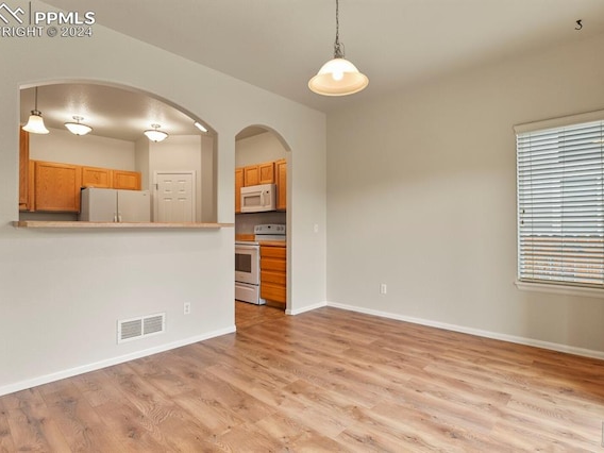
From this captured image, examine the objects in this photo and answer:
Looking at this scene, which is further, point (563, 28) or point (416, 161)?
point (416, 161)

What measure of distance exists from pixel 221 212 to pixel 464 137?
2.71 m

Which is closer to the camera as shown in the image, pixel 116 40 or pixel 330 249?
pixel 116 40

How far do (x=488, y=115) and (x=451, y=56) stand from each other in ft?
2.33

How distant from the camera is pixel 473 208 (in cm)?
366

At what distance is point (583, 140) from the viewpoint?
303 cm

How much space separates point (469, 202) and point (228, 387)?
9.67 ft

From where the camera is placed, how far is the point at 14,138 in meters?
2.46

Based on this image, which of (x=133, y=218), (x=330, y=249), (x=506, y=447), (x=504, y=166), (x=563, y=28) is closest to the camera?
(x=506, y=447)

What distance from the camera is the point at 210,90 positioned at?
361 cm

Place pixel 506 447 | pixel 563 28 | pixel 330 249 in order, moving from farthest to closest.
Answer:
pixel 330 249 > pixel 563 28 > pixel 506 447

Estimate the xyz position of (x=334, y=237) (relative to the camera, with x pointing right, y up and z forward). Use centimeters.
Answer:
(46, -16, 495)

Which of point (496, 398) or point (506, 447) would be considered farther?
point (496, 398)

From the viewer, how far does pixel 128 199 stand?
6.02 metres

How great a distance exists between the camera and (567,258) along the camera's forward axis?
3.11 metres

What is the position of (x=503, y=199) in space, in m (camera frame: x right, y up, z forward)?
(1.99, 0.27, 3.45)

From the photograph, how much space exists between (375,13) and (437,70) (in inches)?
51.9

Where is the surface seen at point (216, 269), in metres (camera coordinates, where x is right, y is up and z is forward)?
(-0.90, -0.45, 3.68)

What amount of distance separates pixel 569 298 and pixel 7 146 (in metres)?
4.63

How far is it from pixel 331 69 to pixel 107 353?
281 centimetres

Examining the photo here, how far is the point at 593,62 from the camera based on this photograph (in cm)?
298

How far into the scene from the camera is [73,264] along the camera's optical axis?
272cm

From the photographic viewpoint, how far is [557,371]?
2.72m
